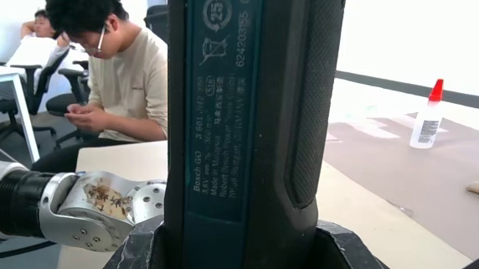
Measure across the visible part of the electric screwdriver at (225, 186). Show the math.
Physical span ≈ 3.2 cm
Opposite edges: (167, 185), (315, 188)
Span in the image = √((315 - 167)² + (188 - 185)²) = 148 px
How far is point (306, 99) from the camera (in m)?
0.063
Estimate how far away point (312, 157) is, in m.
0.067
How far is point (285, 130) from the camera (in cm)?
6.3
